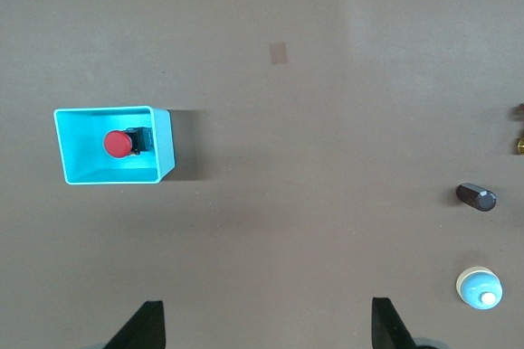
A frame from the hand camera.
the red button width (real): 3.8 centimeters
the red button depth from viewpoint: 47.6 centimeters
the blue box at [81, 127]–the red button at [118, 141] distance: 9.7 centimeters
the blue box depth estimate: 52.6 centimeters
